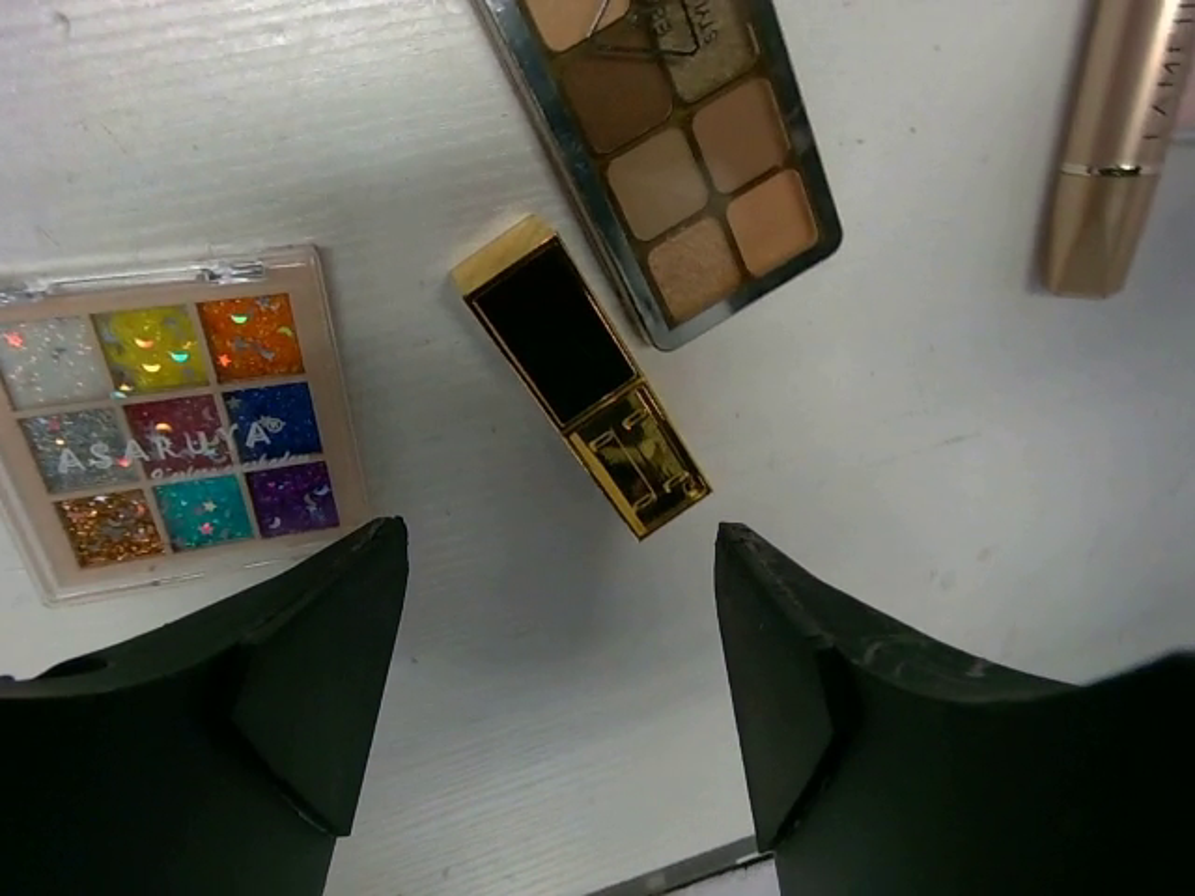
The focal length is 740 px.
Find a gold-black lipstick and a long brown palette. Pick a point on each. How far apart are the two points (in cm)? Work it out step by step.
Gold-black lipstick: pixel (581, 378), depth ~ 15.7 cm
Long brown palette: pixel (684, 150), depth ~ 15.7 cm
Difference in the image plane ~ 5.4 cm
Depth difference = 15.7 - 15.7 = 0.0 cm
Straight-line distance = sqrt(difference in the image plane**2 + depth difference**2) = sqrt(5.4**2 + 0.0**2) = 5.4 cm
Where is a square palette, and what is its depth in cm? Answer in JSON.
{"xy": [167, 419], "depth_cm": 15.4}
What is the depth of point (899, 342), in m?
0.200
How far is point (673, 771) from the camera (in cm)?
25.5
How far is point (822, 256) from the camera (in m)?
0.174
